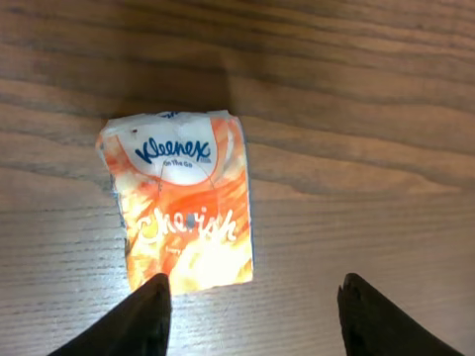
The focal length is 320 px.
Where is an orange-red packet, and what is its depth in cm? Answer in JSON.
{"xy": [173, 154], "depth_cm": 11.7}
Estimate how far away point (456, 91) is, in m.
0.185
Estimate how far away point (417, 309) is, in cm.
22.0
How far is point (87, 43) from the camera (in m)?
0.127
